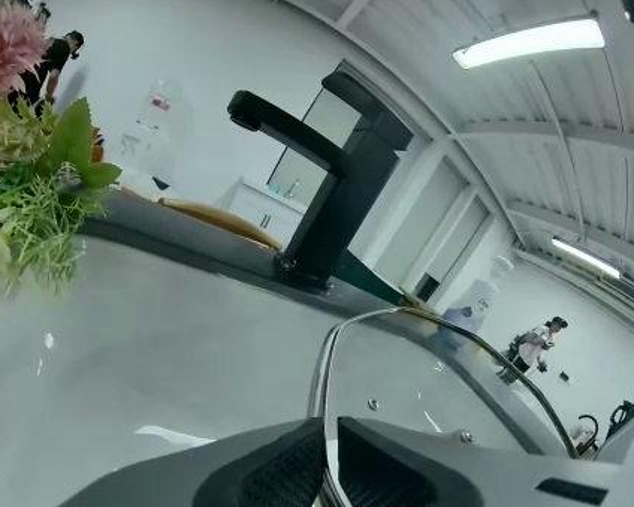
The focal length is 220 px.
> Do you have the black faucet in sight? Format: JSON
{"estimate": true}
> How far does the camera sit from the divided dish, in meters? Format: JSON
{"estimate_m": null}
